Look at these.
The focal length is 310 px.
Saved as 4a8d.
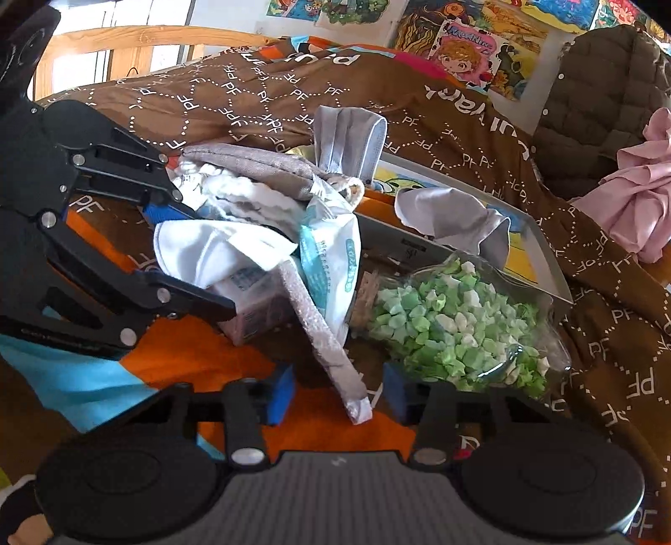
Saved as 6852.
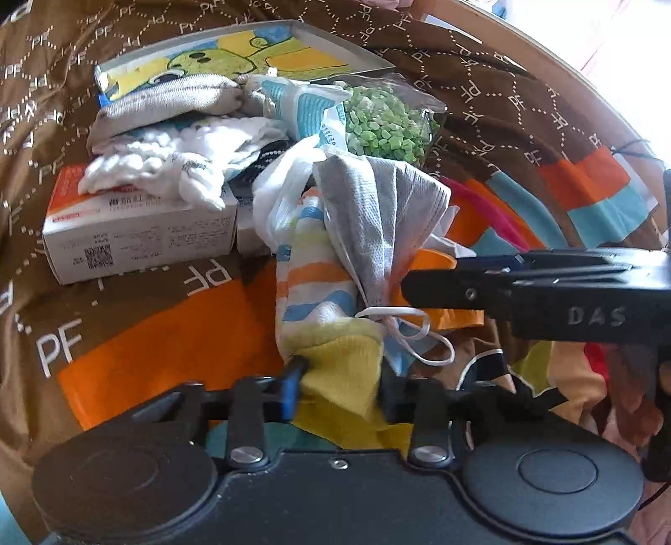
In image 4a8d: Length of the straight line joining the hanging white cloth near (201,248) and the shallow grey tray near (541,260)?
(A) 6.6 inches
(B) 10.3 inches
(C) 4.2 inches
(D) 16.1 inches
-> D
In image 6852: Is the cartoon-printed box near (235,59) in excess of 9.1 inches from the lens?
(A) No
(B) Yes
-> B
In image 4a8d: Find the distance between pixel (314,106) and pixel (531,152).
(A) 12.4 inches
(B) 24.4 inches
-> B
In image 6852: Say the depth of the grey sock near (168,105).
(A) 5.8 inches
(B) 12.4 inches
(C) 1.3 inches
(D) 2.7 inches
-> A
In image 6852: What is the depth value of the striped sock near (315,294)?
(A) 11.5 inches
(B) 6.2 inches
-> B
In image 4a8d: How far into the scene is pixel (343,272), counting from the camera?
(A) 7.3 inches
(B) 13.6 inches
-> A
